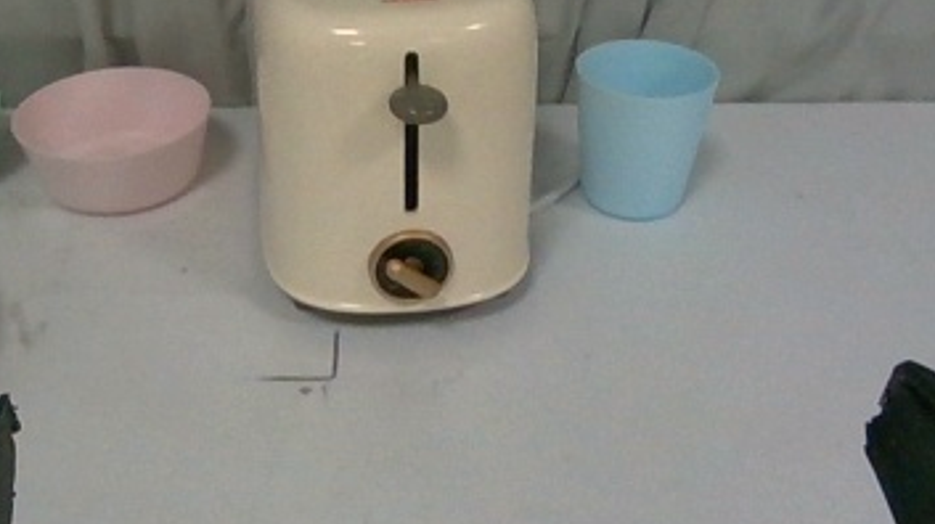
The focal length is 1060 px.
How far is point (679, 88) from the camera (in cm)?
59.8
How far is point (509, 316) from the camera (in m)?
0.523
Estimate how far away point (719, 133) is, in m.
0.680
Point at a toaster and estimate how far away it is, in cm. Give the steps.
Location: (395, 86)
Endpoints: (258, 100), (533, 100)
Apparent size = 533 - 258 = 275 px
Real size ≈ 12.4 cm
Distance from the camera = focal length * real size / apparent size = 1060 * 12.4 / 275 = 47.8 cm
